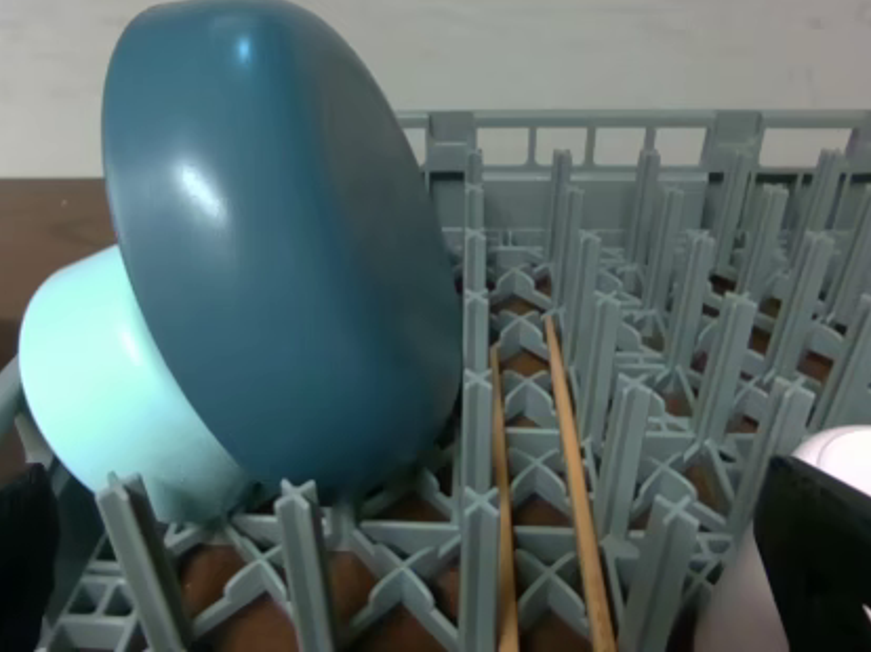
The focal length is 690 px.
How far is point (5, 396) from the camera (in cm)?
22.5
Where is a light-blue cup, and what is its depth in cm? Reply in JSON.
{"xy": [118, 423], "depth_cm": 22.4}
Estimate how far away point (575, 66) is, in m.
0.57
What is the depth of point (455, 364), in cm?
27.2
